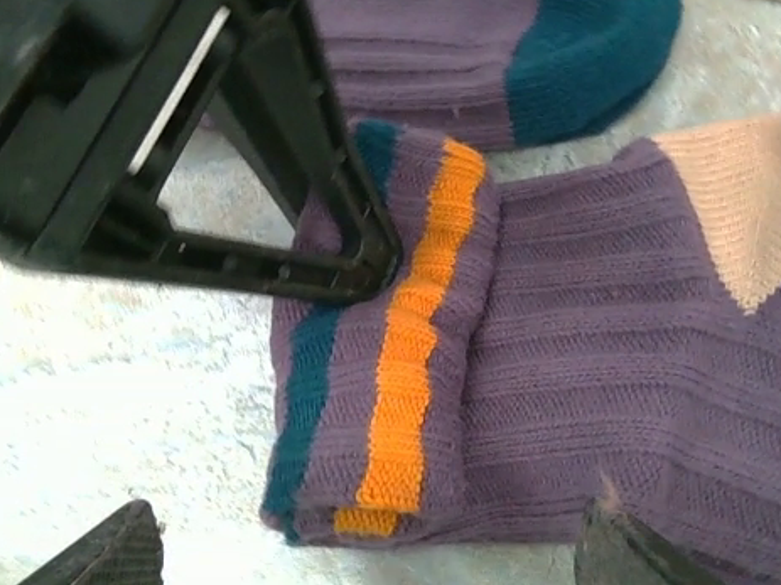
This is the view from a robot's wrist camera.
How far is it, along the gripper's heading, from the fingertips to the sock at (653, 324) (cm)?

4.9 centimetres

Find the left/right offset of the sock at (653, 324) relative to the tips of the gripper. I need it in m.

Right by 0.058 metres

